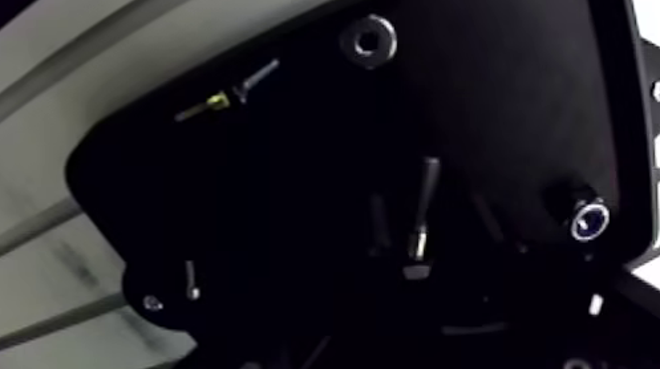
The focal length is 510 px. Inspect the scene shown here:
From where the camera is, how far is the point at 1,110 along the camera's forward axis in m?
0.17

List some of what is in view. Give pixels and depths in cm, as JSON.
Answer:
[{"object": "thin small screw", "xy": [219, 100], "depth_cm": 15.7}, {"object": "dark metal bolt", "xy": [420, 219], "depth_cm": 18.0}, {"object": "shallow black plastic tray", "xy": [507, 72], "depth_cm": 16.1}, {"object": "shiny round nut", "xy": [368, 40], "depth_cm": 15.5}]

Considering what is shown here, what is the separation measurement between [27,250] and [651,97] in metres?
0.27

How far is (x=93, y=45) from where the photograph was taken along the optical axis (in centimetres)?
16.0

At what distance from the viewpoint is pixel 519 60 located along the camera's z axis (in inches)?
6.28

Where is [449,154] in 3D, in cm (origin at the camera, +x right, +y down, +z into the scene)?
(4.2, -1.0, 17.5)

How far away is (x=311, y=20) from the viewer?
14.8 centimetres

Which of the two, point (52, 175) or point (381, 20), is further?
point (52, 175)

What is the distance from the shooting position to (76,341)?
23.1 cm

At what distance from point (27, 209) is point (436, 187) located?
0.17 meters

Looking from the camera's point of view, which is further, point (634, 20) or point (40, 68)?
point (40, 68)

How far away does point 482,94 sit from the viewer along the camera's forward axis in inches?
6.51

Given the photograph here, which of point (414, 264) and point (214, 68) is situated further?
point (414, 264)

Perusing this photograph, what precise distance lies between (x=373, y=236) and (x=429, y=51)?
0.202 ft

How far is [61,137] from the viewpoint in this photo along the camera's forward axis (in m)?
0.17

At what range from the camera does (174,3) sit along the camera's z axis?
0.507ft

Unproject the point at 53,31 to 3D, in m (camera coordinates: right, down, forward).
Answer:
(-0.096, -0.052, 0.152)

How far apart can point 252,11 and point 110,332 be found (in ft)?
0.56
